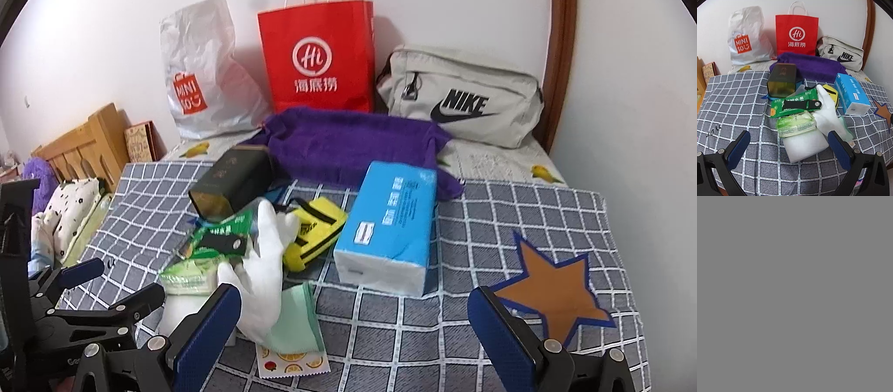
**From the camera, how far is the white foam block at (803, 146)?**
Approx. 154 millimeters.

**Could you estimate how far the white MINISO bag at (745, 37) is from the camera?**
Approx. 324 millimeters.

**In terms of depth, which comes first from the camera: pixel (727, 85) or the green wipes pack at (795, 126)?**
The green wipes pack at (795, 126).

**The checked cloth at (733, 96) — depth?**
Approx. 269 millimeters.

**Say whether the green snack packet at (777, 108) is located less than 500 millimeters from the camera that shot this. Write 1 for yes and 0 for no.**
1

